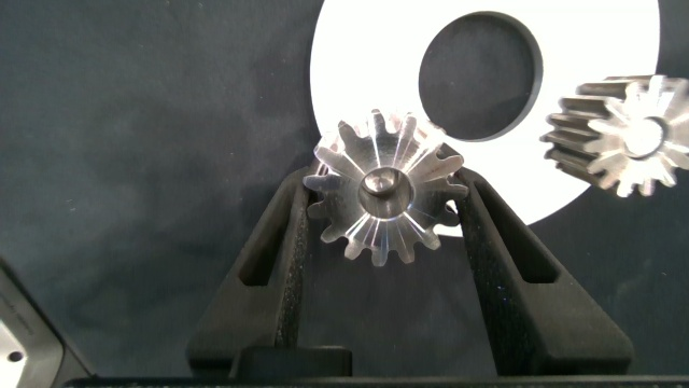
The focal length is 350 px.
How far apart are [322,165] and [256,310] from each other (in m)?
0.052

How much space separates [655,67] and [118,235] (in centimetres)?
25.0

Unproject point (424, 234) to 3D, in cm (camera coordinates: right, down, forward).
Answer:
(2.3, 1.2, 10.7)

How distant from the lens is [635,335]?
182 mm

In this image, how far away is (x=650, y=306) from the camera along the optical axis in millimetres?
177

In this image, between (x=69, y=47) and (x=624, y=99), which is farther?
(x=69, y=47)

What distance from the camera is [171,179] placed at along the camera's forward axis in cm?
16.0

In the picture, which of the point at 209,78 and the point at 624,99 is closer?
the point at 624,99

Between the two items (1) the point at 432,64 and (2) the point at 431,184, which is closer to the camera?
(2) the point at 431,184

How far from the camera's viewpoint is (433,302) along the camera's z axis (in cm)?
17.8

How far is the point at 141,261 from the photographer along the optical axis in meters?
0.173

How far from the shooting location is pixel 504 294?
0.260 feet

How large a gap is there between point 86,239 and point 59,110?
6.2cm

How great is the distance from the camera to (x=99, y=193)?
163 millimetres

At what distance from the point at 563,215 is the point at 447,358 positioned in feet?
0.315

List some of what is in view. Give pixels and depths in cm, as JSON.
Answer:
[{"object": "larger gear", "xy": [376, 162], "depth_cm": 10.0}, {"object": "white disc", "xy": [366, 65], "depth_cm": 13.9}]

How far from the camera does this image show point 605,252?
6.62 inches

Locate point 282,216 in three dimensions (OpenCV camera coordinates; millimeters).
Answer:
(-18, 6, 96)
